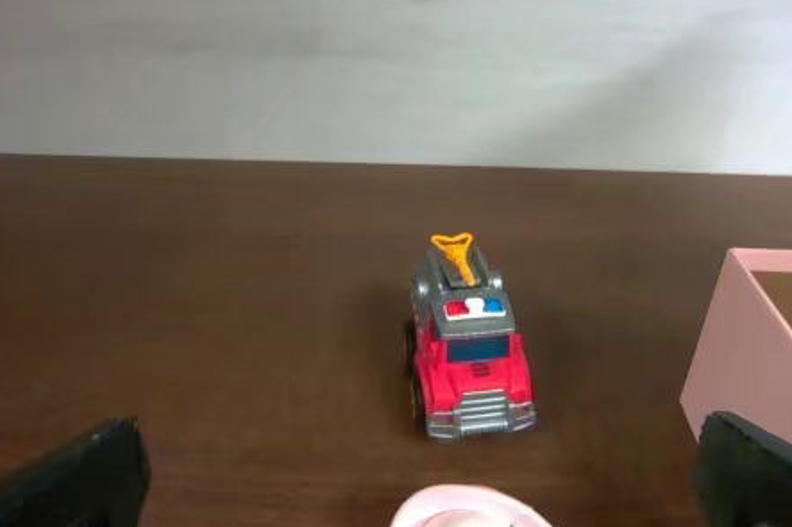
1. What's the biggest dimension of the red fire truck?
0.111 meters
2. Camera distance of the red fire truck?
0.297 meters
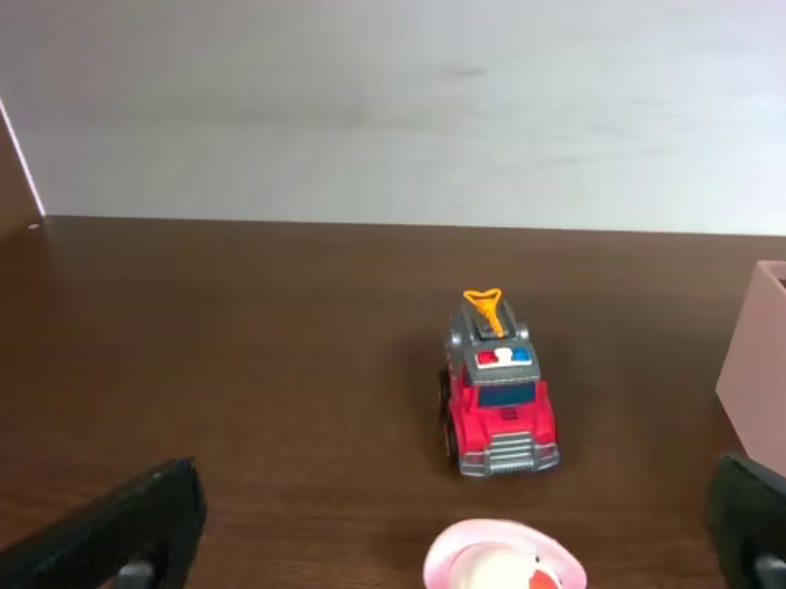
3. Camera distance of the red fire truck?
0.297 meters
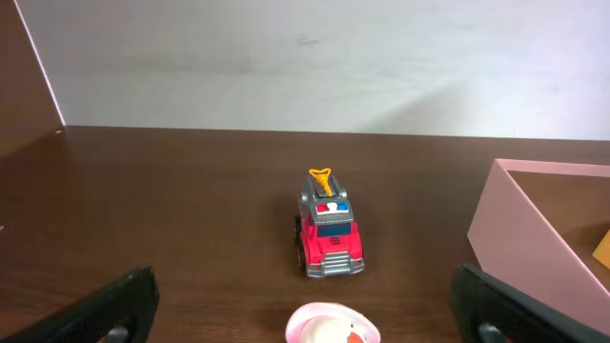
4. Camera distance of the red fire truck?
0.297 meters
